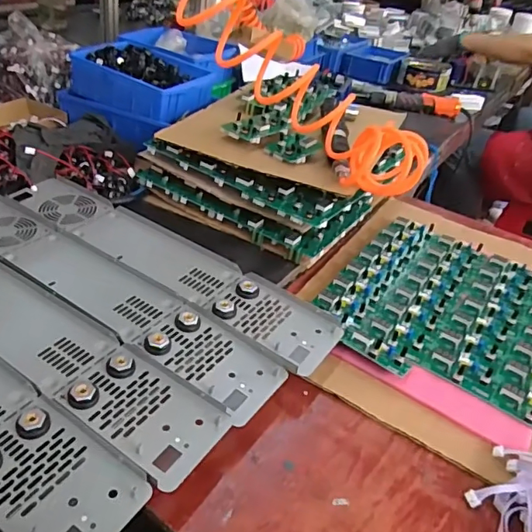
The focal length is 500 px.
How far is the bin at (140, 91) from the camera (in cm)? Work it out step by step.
Edge pixels: (70, 56), (212, 98)
Actual size ≈ 29.3 cm
Size in pixels = √((212 − 70)² + (98 − 56)²) = 148 px
Distance from the camera = focal length × actual size ÷ size in pixels = 500 × 29.3 ÷ 148 = 99.0 cm
